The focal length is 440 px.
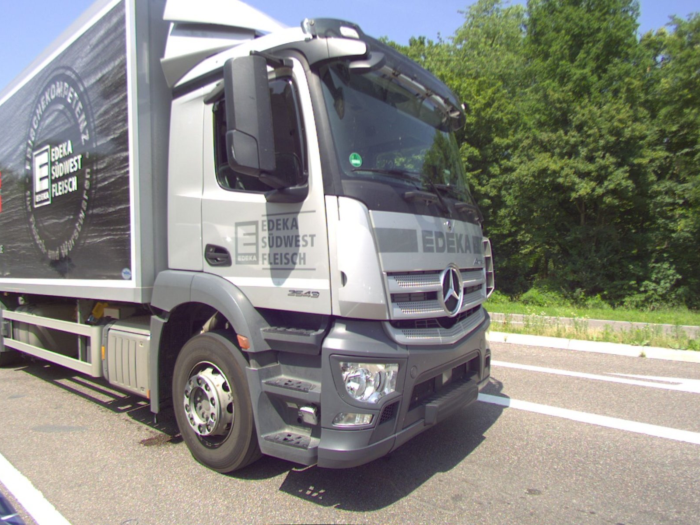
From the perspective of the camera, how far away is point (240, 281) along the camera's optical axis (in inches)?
111

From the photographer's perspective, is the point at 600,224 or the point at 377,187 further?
the point at 600,224

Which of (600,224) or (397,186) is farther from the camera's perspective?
(600,224)

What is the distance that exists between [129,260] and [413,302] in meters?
2.33

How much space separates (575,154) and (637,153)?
2251 mm

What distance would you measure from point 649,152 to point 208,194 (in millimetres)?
20903

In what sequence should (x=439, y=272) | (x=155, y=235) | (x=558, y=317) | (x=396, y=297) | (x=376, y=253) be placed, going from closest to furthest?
1. (x=376, y=253)
2. (x=396, y=297)
3. (x=439, y=272)
4. (x=155, y=235)
5. (x=558, y=317)

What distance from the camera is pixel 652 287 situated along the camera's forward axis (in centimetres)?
2026

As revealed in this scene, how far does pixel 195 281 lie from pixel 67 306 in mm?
3874

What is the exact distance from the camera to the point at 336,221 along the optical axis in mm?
2457

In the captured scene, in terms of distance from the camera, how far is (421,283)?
279 centimetres

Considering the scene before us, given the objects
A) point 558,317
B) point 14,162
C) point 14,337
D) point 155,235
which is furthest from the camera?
point 558,317

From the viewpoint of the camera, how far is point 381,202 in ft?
8.21

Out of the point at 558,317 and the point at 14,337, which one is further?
the point at 558,317

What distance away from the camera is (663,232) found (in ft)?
73.2

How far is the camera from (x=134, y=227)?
11.4 ft

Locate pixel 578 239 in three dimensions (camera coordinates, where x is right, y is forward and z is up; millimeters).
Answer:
(10793, 21554, 1080)

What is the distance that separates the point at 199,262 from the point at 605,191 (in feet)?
66.9

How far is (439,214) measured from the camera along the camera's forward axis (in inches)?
122

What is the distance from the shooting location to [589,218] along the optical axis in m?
23.1

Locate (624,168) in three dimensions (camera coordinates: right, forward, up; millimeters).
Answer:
(11412, 19000, 3805)

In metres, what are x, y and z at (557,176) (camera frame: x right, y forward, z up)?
(8.97, 19.60, 3.63)

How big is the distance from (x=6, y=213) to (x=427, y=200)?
5.57 m
